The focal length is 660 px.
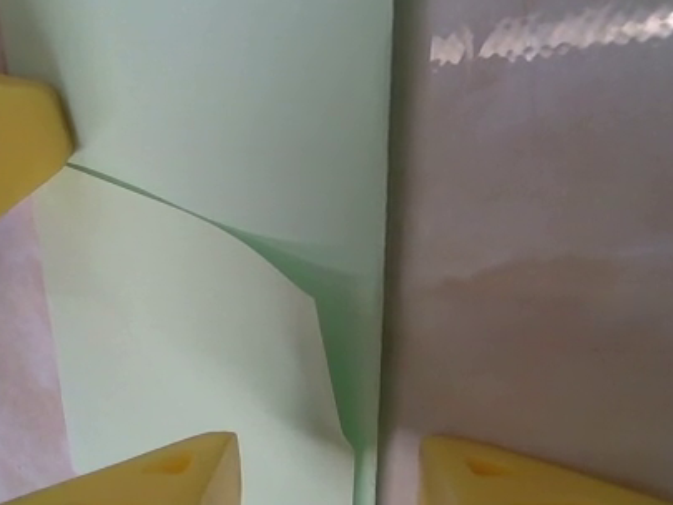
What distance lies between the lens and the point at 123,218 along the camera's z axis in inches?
4.81

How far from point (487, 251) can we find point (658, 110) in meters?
0.02

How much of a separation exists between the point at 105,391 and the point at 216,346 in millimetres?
47

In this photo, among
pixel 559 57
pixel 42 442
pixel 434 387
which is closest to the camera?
pixel 559 57

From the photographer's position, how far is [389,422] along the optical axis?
9.6 centimetres

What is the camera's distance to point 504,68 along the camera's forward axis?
0.07m

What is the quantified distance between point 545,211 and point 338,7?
3.5 cm

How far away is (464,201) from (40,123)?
0.261 ft

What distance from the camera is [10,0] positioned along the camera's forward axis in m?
0.12

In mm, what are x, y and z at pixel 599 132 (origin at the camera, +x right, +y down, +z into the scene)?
(26, -12, 65)

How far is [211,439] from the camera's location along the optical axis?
87 millimetres

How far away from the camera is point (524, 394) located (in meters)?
0.08

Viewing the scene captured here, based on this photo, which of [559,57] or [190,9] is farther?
[190,9]

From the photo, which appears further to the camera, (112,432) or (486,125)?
(112,432)

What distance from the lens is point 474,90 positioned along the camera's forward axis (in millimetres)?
72

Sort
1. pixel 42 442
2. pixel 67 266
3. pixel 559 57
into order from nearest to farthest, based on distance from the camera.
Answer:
pixel 559 57, pixel 67 266, pixel 42 442

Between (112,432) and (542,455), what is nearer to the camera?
(542,455)

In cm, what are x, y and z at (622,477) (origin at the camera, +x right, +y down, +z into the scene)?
(3.3, 2.6, 7.7)

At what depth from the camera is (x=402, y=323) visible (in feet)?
0.29

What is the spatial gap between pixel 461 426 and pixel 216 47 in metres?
0.06

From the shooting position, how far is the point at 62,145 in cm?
12.0

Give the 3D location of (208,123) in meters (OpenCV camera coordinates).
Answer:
(-0.020, -0.020, 0.099)
